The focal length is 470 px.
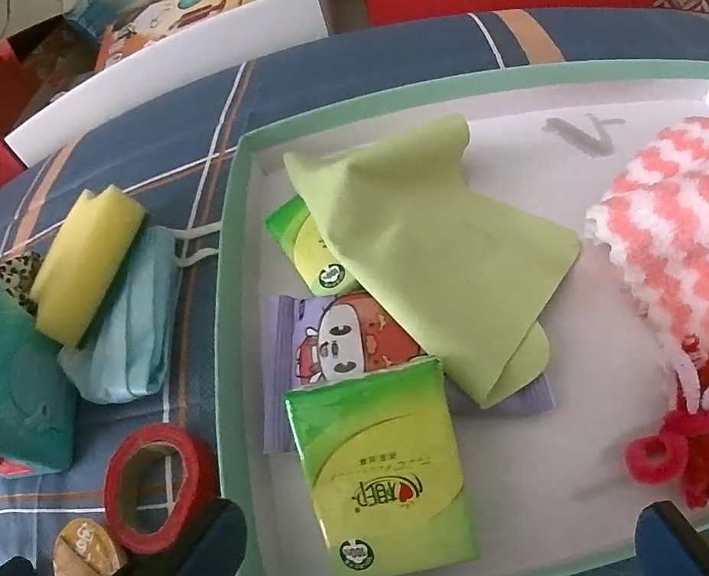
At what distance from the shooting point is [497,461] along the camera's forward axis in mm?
151

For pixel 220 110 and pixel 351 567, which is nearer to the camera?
pixel 351 567

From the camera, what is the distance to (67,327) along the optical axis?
0.645ft

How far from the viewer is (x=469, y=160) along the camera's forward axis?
233mm

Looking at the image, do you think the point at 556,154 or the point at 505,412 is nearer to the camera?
the point at 505,412

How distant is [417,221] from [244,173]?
107 millimetres

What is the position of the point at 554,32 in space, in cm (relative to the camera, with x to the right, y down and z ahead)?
(14.3, -20.8, 30.7)

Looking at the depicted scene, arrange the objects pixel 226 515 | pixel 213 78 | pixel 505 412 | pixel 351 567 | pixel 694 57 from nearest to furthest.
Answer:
pixel 226 515 < pixel 351 567 < pixel 505 412 < pixel 694 57 < pixel 213 78

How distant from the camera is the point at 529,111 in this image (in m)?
0.244

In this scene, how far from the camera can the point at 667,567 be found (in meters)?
0.068

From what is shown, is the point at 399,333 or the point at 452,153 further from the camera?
the point at 452,153

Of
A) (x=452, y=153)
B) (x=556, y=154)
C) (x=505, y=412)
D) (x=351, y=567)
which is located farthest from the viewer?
(x=556, y=154)

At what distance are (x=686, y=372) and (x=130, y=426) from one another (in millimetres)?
236

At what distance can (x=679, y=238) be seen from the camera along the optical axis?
0.436ft

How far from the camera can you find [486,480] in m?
0.148

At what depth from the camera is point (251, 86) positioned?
35.0 cm

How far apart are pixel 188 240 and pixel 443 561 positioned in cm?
21.3

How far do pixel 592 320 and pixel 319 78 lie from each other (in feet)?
0.863

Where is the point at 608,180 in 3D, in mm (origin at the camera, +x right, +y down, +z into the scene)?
(122, -58, 206)

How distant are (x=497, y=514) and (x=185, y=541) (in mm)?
106

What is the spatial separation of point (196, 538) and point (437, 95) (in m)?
0.233

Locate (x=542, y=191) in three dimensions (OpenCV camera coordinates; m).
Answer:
(0.088, -0.049, 0.211)

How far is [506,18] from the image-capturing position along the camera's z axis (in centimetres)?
33.6
